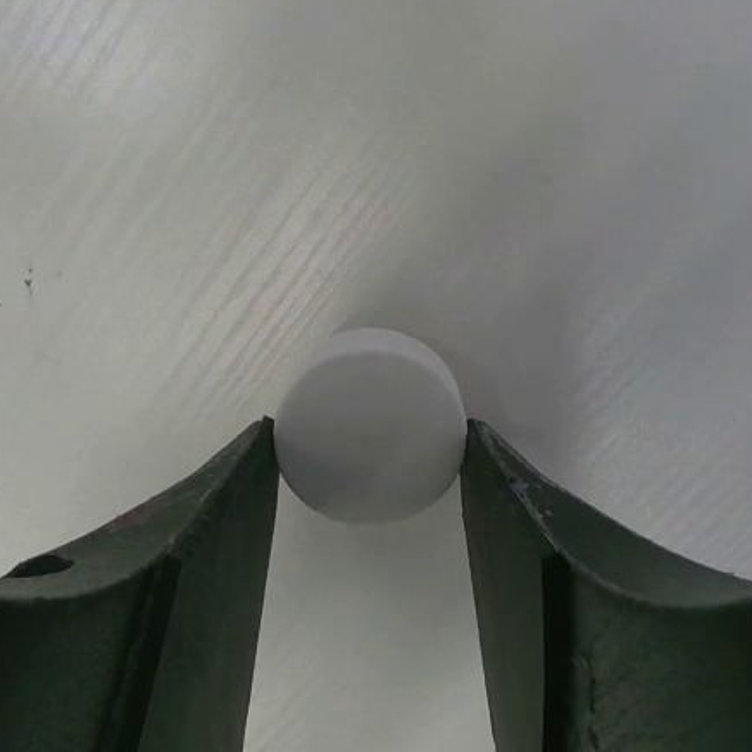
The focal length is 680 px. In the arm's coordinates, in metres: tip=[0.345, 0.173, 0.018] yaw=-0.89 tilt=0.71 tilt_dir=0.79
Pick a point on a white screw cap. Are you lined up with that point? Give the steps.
White screw cap: at (371, 423)
Where the gripper would land if lowered vertically: (371, 435)
Gap right in the image: about 0.002 m
Gap up in the image: about 0.007 m
Image right, in the arm's axes = (cos(yaw), sin(yaw)) = (cos(-0.89), sin(-0.89)) = (0.629, -0.777)
Image up, in the arm's axes = (-sin(yaw), cos(yaw)) = (0.777, 0.629)
Move = gap right * image right + gap up * image up = 0.002 * (0.629, -0.777) + 0.007 * (0.777, 0.629) = (0.007, 0.003) m
Target = tip + move = (0.345, 0.173) + (0.007, 0.003) = (0.352, 0.176) m
Distance to move = sqrt(0.007^2 + 0.003^2) = 0.008 m
Lined up (within 0.02 m)? 0.008 < 0.02, so yes
